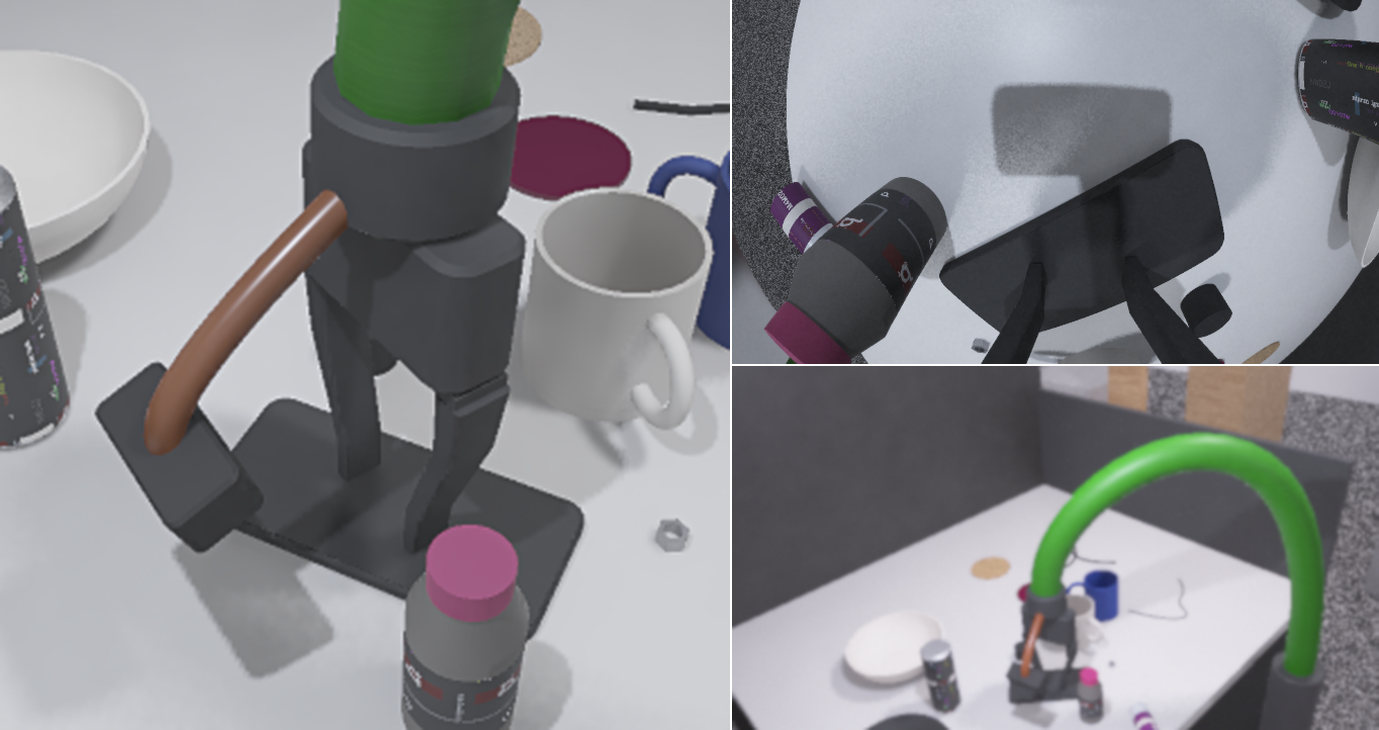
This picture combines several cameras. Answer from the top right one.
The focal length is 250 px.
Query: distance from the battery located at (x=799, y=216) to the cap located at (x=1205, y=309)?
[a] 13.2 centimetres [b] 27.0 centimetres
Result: b
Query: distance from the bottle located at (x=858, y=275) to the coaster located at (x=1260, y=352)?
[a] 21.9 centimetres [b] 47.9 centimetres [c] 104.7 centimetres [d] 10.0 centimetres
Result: b
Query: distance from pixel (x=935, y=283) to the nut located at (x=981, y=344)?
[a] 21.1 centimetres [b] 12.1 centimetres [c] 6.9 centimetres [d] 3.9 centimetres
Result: c
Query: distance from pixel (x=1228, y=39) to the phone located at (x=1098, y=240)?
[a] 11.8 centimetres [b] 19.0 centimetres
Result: a
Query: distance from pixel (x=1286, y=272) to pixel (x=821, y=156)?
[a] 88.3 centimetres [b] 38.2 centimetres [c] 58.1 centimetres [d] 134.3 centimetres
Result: b
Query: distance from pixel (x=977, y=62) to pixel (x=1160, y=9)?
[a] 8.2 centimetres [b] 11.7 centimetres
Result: a
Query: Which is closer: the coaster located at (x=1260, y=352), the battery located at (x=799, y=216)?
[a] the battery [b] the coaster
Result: a
